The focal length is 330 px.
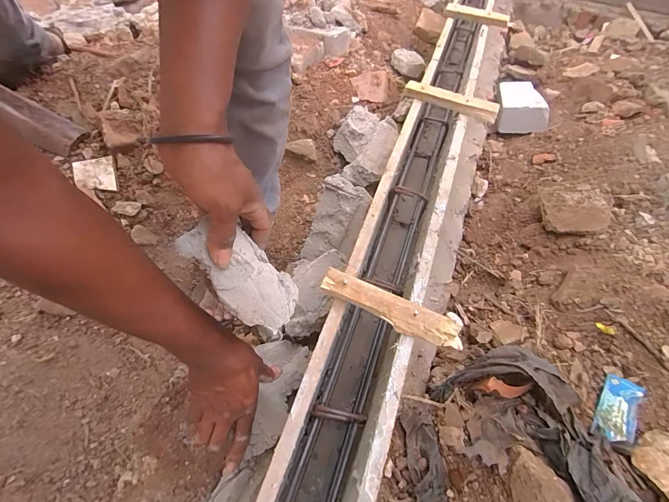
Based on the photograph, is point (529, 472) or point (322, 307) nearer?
point (529, 472)

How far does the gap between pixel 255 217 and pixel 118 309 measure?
142 mm

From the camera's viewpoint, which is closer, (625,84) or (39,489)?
(39,489)

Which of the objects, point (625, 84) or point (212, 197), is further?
point (625, 84)

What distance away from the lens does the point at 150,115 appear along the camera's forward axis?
66.0 cm

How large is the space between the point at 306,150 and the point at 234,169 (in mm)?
541

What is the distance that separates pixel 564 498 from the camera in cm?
38.0

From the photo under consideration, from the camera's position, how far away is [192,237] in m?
0.303

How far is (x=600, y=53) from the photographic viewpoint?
3.663ft

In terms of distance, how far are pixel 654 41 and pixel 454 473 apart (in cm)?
149.2

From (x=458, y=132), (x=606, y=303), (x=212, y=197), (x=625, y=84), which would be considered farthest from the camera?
(x=625, y=84)

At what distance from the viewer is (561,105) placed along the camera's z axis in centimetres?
94.3

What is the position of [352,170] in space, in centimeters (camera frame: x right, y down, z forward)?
(3.9, -17.5, 72.3)

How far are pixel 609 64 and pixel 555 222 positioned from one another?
2.770 ft

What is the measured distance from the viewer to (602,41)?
3.776 ft

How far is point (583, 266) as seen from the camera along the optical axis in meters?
0.580

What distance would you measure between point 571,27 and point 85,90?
157.6cm

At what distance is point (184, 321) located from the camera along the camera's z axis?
331 mm

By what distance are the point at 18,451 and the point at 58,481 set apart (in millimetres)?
68

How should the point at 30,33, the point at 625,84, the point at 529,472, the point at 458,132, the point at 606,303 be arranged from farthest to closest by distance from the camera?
1. the point at 625,84
2. the point at 30,33
3. the point at 458,132
4. the point at 606,303
5. the point at 529,472

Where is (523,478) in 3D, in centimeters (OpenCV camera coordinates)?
(22.9, 27.6, 40.5)

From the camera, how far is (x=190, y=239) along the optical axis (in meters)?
0.303

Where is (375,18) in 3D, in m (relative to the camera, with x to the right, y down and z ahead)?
(0.134, -0.762, 1.095)
